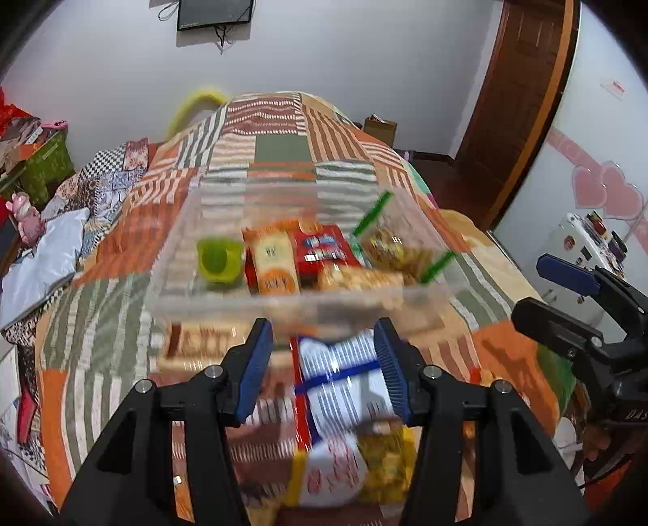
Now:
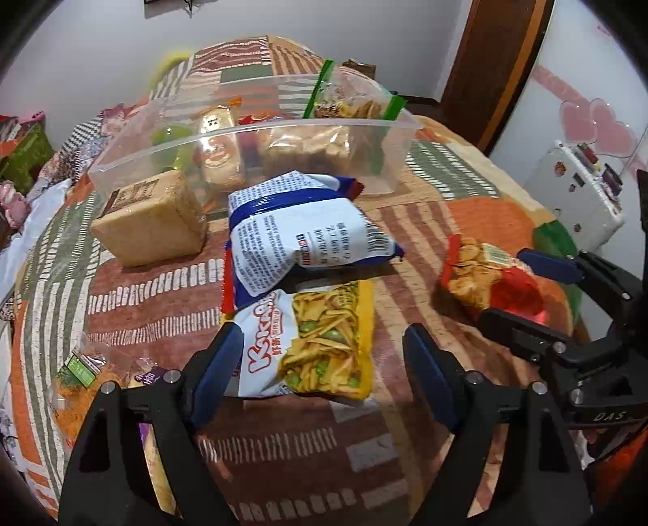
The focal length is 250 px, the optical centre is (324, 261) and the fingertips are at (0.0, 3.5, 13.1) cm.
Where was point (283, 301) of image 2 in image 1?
[349, 441]
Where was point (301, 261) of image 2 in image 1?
[367, 419]
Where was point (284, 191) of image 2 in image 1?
[354, 360]
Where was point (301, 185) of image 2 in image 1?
[367, 353]
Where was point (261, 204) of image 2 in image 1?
[335, 372]
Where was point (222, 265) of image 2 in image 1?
[291, 407]
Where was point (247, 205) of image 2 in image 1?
[322, 370]
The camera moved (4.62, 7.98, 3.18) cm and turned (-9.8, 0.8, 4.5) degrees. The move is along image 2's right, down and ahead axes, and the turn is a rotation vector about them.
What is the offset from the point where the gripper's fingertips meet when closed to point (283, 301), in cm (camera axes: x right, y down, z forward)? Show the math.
Same point in image 1: (349, 441)
Lens distortion: too large to triangulate
Estimated depth ~ 12.8 cm
Right of the camera = (x - centre x) * depth / focal length = (283 - 324) * 12.8 / 250 = -2.1 cm
Down from the camera = (y - centre y) * depth / focal length = (301 - 261) * 12.8 / 250 = 2.0 cm
Offset = (right, down, depth) - fingertips = (-2.1, 2.0, 12.8) - (0.0, 3.5, 13.1) = (-2.1, -1.5, -0.3) cm
Between the fingers? maybe
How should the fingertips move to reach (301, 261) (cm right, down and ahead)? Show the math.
Same point in image 1: (367, 419)
Lens distortion: too large to triangulate
Estimated depth ~ 13.0 cm
Right of the camera = (x - centre x) * depth / focal length = (301 - 324) * 13.0 / 250 = -1.2 cm
Down from the camera = (y - centre y) * depth / focal length = (261 - 261) * 13.0 / 250 = 0.0 cm
Offset = (right, down, depth) - fingertips = (-1.2, 0.0, 13.0) - (0.0, 3.5, 13.1) = (-1.2, -3.5, -0.1) cm
Between the fingers? no
